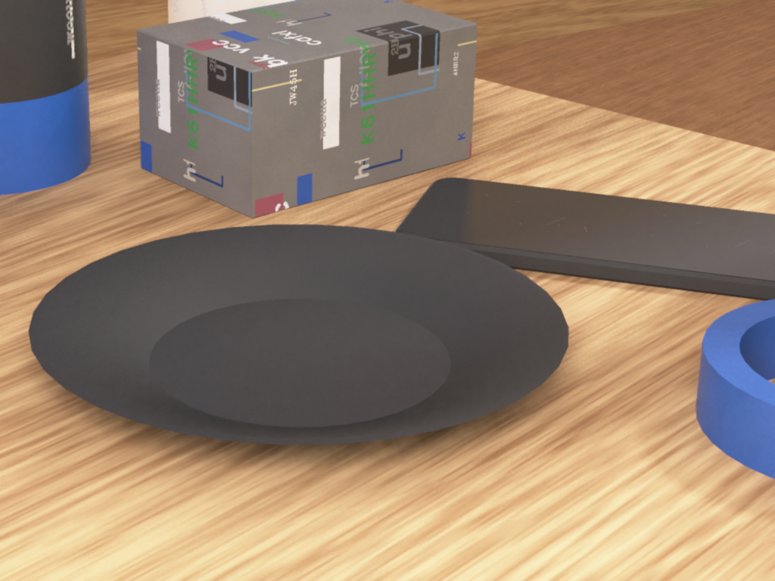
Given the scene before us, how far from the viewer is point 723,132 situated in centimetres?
388.1

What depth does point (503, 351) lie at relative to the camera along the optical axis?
2.000ft

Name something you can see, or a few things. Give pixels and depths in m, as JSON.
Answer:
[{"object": "plate", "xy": [298, 334], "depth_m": 0.636}]

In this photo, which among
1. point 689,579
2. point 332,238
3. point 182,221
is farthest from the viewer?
point 182,221

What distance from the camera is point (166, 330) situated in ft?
2.085

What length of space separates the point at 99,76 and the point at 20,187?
6.96 inches

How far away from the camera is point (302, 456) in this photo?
562mm

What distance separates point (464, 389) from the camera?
0.587 metres

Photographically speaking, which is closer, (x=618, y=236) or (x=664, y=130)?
(x=618, y=236)

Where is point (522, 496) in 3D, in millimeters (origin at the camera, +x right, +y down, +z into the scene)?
(40, 61, 543)

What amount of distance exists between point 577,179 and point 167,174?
7.09 inches

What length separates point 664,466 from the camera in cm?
56.2

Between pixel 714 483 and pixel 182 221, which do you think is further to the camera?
pixel 182 221

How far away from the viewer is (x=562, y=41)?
453.4cm

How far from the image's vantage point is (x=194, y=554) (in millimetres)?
508

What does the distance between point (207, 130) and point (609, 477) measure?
0.277 metres

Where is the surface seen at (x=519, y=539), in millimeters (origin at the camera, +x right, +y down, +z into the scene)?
(38, 71, 520)

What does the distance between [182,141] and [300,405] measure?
22.1cm
